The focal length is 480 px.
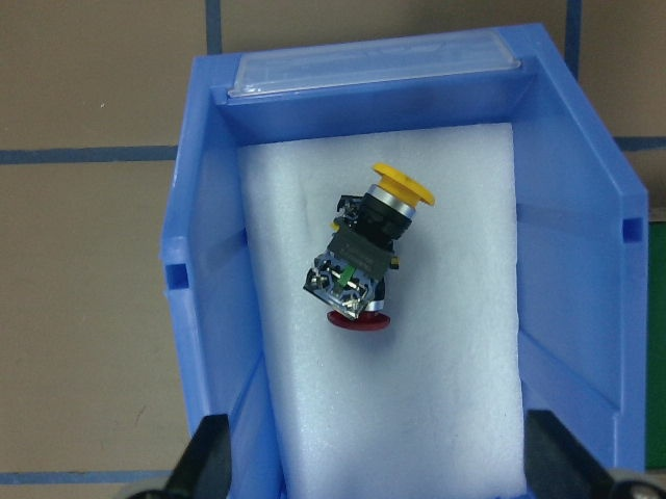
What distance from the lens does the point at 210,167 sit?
0.243 meters

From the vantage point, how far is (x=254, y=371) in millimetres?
294

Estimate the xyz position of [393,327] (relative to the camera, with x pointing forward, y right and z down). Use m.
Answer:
(0.314, 0.038, 0.050)

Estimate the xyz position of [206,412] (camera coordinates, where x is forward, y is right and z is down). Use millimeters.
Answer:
(211, -57, 71)

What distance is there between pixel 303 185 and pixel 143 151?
0.382 feet

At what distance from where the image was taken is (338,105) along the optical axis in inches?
10.72

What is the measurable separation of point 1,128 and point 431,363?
1.080 feet

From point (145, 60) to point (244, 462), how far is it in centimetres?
25.9

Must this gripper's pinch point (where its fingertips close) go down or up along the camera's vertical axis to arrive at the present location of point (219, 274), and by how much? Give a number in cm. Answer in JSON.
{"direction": "up", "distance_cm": 4.6}

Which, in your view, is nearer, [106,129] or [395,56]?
[395,56]

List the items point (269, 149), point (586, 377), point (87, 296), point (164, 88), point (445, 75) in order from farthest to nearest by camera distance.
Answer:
1. point (87, 296)
2. point (164, 88)
3. point (269, 149)
4. point (445, 75)
5. point (586, 377)

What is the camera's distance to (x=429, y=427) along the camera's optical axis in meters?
0.324

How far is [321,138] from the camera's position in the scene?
0.987 ft

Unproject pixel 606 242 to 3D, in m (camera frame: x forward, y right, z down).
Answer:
(0.210, 0.118, -0.004)

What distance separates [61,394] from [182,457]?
29.0 centimetres

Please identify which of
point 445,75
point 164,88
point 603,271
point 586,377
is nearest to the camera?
point 603,271

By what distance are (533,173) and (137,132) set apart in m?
0.254

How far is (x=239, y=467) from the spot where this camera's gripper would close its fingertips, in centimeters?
11.8

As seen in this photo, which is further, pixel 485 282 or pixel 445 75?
pixel 485 282

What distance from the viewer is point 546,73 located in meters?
0.249

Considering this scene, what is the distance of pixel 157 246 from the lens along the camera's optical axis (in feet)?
1.109

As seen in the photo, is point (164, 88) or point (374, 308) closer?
point (374, 308)

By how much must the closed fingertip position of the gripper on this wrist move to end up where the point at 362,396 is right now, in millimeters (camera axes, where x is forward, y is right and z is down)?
(160, 5, 39)

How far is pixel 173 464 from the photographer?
36.3 centimetres

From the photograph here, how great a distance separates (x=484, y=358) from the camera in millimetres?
318

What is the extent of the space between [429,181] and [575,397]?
146 mm

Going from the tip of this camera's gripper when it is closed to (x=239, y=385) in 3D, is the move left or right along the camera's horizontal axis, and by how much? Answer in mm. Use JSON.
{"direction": "left", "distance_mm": 65}
